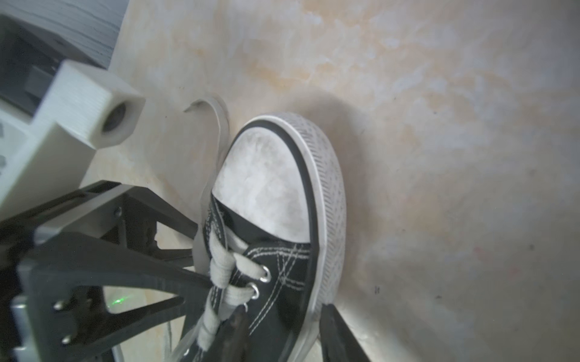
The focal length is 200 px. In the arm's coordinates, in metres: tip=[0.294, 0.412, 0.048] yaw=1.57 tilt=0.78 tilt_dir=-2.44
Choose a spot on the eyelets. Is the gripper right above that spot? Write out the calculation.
Eyelets: at (268, 276)
Going straight down, the gripper lands at: (287, 307)
Offset right in the image ~ -0.012 m
Offset up in the image ~ 0.011 m
Image right, in the arm's axes = (cos(yaw), sin(yaw)) = (cos(1.57), sin(1.57)) = (0.001, 1.000)
Image up, in the arm's axes = (-sin(yaw), cos(yaw)) = (-1.000, 0.001)
Move = offset right * image right + offset up * image up = -0.012 * (0.001, 1.000) + 0.011 * (-1.000, 0.001) = (-0.011, -0.012) m
Target = tip + move = (0.294, 0.412) + (-0.011, -0.012) = (0.283, 0.400) m
Distance to move = sqrt((-0.011)**2 + (-0.012)**2) = 0.016 m
Lined up (within 0.02 m)? 0.016 < 0.02, so yes
